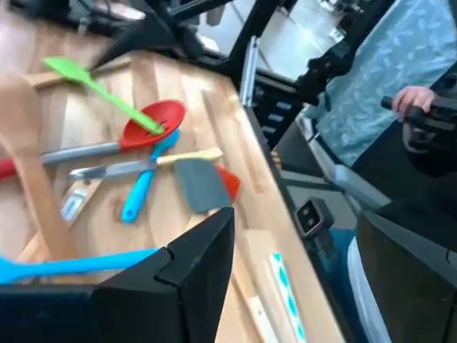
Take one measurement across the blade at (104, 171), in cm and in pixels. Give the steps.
Physical size ≈ 10.0 cm
Edge pixels: (70, 176), (156, 164)
Size in pixels = √((156 - 70)² + (176 - 164)²) = 87 px
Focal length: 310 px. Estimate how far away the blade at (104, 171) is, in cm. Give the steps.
Distance from the camera = focal length × physical size / size in pixels = 310 × 10.0 / 87 = 35.6 cm
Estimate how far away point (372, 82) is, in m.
2.531
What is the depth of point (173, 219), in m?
0.378
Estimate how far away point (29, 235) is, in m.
0.283
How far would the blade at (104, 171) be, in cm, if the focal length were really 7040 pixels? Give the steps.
Distance from the camera = focal length × physical size / size in pixels = 7040 × 10.0 / 87 = 809.2 cm
